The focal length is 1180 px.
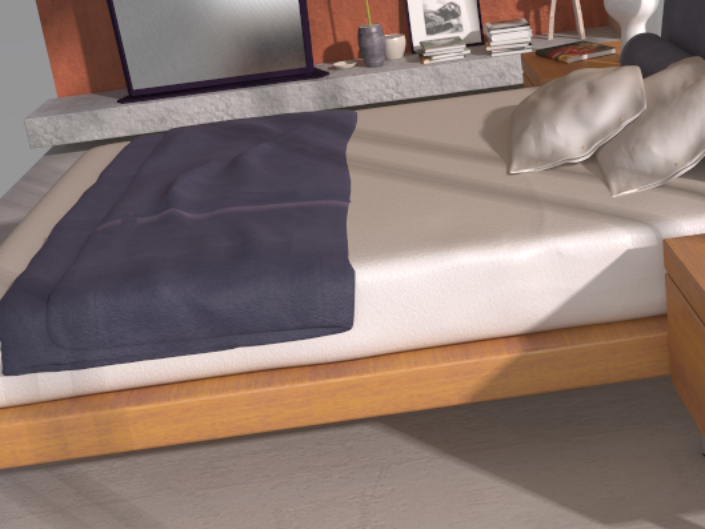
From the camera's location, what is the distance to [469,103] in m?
4.46

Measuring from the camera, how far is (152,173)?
3.99 metres

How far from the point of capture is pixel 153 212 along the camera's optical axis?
3.52 meters

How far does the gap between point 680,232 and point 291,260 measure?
980 mm

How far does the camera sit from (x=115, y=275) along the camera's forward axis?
305cm

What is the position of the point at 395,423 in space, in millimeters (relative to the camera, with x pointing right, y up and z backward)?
(122, -447, -3351)

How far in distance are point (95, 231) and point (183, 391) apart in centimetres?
67

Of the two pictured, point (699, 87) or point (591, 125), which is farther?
point (591, 125)

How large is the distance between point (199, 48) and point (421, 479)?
4430 millimetres

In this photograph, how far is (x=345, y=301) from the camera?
292cm

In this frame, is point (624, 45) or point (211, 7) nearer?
point (624, 45)

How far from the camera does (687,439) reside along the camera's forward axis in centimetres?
302

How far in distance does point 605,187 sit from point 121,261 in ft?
4.33

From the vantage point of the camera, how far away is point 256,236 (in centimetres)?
312

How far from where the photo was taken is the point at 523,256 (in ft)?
9.60

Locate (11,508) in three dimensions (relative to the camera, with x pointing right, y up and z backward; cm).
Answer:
(-90, -65, -324)

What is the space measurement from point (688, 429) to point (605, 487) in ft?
1.12

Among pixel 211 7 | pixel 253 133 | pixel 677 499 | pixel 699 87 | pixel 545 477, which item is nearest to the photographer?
pixel 677 499

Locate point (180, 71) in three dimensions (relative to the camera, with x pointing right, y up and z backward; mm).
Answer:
(-1001, 1132, -6983)

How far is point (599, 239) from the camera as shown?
292 centimetres

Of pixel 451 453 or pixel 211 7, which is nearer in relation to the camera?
pixel 451 453

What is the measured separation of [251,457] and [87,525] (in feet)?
1.52

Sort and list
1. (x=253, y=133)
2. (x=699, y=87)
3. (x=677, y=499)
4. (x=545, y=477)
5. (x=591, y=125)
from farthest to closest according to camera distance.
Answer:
(x=253, y=133) → (x=591, y=125) → (x=699, y=87) → (x=545, y=477) → (x=677, y=499)
